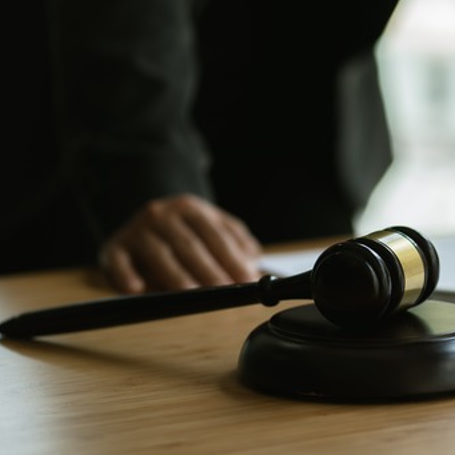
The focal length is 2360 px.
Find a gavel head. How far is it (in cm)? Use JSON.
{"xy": [374, 276], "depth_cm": 92.2}
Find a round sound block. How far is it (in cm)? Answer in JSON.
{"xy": [375, 354], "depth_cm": 92.1}
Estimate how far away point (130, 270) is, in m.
1.142
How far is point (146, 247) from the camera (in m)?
1.144
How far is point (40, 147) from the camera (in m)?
1.498
